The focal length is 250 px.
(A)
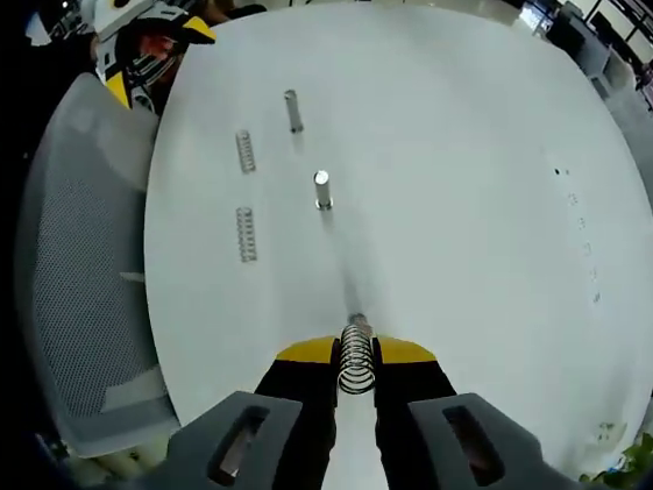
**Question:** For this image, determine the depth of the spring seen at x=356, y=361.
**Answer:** Roughly 0.106 meters from the viewpoint.

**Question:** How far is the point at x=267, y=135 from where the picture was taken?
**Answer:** The camera is 0.259 meters from the point at x=267, y=135.

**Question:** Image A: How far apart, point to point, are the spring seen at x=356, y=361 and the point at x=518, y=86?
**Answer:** It comes to 0.514 meters.

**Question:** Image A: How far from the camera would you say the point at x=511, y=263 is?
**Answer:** That's 0.216 meters.

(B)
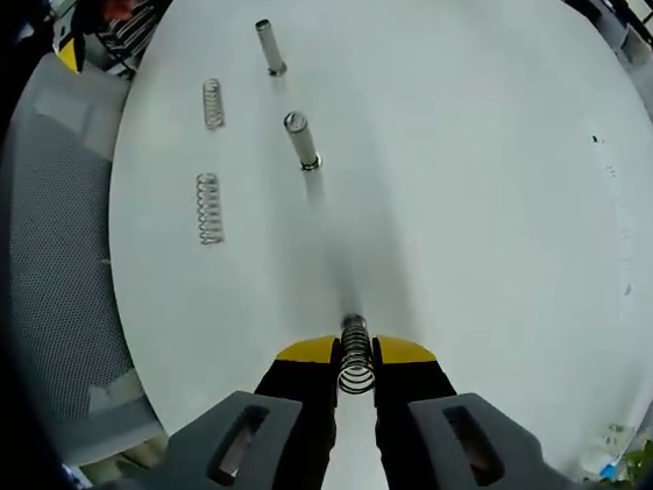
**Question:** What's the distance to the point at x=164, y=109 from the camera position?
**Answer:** Around 0.182 meters.

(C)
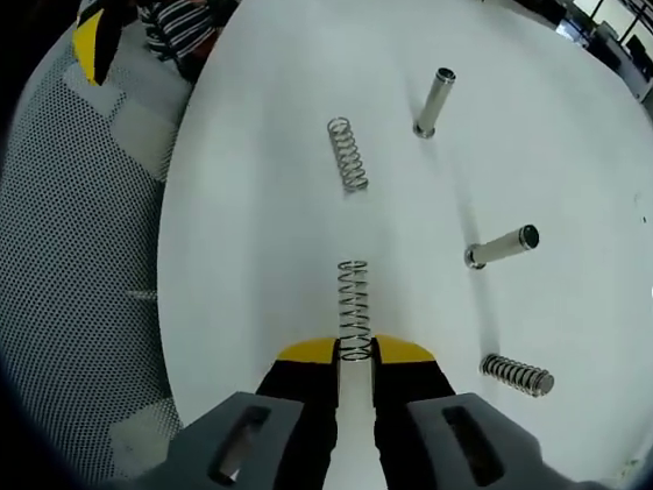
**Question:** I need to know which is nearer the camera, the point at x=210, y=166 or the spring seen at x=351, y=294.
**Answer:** The spring seen at x=351, y=294 is closest.

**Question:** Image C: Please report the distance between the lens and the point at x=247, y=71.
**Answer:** I'd say 0.193 meters.

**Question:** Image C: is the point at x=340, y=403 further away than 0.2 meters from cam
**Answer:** No.

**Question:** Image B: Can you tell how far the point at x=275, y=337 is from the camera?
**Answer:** Around 0.158 meters.

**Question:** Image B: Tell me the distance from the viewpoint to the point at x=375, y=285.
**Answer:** It's roughly 0.155 meters from the lens.

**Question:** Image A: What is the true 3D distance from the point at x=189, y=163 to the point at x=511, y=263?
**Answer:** About 0.395 meters apart.

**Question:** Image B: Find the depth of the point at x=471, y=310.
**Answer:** Depth: 0.148 meters.

